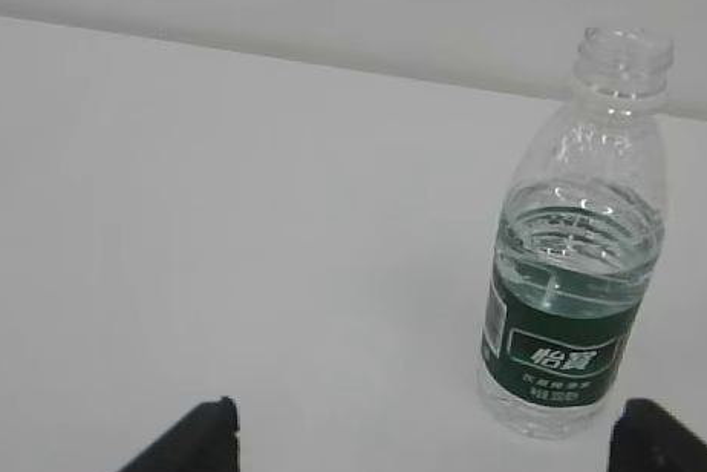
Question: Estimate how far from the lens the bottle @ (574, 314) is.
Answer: 27.4 cm

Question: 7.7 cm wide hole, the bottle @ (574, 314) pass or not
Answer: yes

